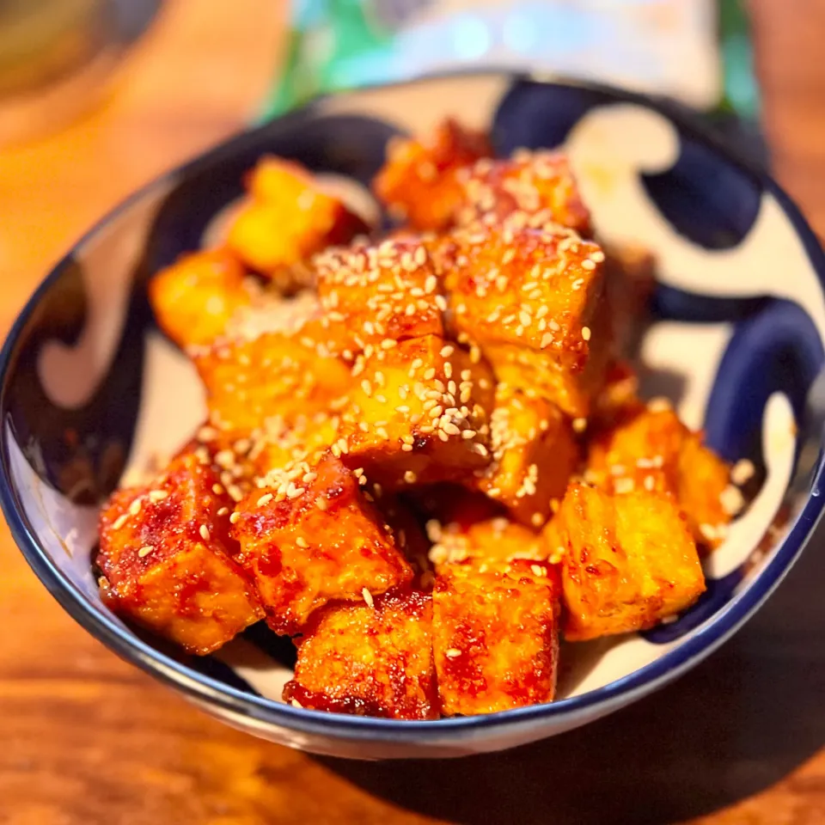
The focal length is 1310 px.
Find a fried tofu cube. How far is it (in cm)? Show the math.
Location: (176, 559)
Edge pixels: (152, 485), (209, 652)
Apparent size = √((209 − 152)² + (652 − 485)²) = 176 px
Physical size ≈ 3.0 cm
Distance from the camera = focal length × physical size ÷ apparent size = 1310 × 3.0 ÷ 176 = 22.3 cm
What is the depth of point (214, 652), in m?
0.232
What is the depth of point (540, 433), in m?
0.233
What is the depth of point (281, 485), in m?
0.226
